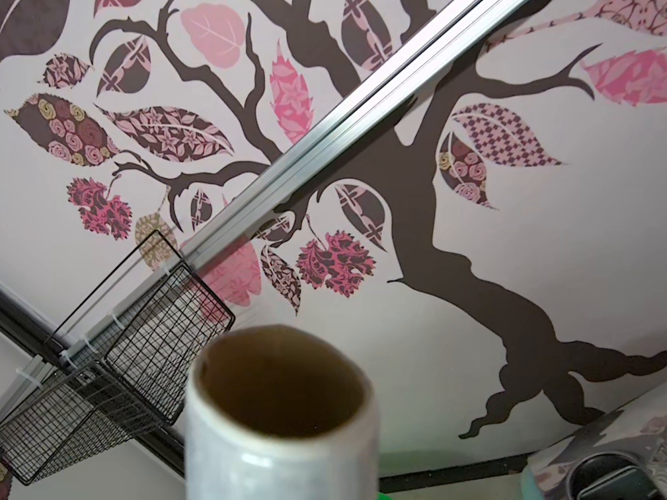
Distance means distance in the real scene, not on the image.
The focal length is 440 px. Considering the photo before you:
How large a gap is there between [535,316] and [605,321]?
0.06m

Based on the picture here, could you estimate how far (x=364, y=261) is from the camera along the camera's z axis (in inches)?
18.94

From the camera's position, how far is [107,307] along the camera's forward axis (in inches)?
23.34

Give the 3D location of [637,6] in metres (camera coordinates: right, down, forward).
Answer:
(0.193, -0.146, 0.328)

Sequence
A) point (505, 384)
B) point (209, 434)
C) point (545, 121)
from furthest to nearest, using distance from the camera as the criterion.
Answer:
point (505, 384) → point (545, 121) → point (209, 434)

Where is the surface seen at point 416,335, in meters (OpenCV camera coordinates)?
(0.090, 0.092, 0.520)

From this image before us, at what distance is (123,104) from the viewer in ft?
1.39

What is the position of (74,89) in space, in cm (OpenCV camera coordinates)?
(-26.5, -15.2, 42.5)

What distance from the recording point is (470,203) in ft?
1.39

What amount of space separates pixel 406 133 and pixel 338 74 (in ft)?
0.25

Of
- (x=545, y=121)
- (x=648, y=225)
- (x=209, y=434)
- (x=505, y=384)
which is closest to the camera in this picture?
(x=209, y=434)

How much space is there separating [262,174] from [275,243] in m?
0.08

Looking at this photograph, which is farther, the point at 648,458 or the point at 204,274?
the point at 204,274

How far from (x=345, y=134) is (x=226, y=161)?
0.13 m

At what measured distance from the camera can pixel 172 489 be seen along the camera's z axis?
73.4cm

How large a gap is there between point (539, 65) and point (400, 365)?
1.076ft

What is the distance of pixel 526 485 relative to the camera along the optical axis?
1.062 ft

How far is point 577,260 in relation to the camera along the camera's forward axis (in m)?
0.43

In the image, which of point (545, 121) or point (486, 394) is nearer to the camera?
point (545, 121)

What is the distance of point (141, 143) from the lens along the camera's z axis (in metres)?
0.45

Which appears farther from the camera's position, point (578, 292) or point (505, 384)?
point (505, 384)

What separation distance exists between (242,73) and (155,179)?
0.15m

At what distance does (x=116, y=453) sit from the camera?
2.257 ft
